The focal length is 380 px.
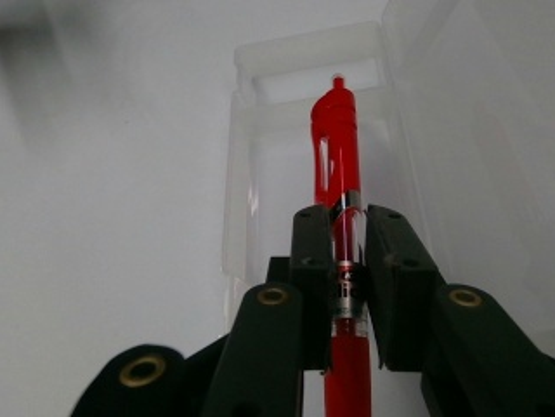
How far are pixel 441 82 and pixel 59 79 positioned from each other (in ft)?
0.746

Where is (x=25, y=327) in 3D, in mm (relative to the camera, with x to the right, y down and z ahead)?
(-107, 51, 170)

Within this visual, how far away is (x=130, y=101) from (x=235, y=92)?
6.6cm

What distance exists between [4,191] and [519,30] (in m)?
0.279

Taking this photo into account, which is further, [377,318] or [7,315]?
[7,315]

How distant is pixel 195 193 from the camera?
0.180 meters

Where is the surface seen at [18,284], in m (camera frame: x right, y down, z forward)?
(-0.118, 0.035, 0.181)

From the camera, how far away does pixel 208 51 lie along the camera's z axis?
225mm

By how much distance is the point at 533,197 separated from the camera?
13.9 cm

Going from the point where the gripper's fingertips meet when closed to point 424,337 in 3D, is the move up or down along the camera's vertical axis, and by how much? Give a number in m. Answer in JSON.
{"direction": "down", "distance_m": 0.018}

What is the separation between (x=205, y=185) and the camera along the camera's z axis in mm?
181

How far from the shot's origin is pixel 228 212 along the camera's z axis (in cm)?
16.5

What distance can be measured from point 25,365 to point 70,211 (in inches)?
2.78

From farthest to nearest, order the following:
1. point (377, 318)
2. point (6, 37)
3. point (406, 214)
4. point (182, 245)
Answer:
point (6, 37) > point (182, 245) > point (406, 214) > point (377, 318)

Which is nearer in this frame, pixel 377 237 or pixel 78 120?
pixel 377 237

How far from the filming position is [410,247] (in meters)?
0.075

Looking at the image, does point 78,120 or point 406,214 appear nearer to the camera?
point 406,214

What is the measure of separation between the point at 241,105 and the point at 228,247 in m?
0.078

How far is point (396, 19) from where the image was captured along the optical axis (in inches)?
7.89

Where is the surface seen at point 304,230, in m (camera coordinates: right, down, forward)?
(0.006, 0.005, 0.085)

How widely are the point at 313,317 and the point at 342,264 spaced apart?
2.1 centimetres

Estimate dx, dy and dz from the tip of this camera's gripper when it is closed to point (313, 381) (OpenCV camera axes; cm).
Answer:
(-0.7, 4.6, 0.2)

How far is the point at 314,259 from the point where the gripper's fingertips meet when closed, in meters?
0.040

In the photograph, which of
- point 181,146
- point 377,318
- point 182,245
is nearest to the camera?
point 377,318

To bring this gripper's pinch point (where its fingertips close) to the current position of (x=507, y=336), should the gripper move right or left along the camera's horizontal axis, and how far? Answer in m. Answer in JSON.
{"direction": "right", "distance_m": 0.017}

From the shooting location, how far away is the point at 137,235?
0.581ft

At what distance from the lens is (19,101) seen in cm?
24.6
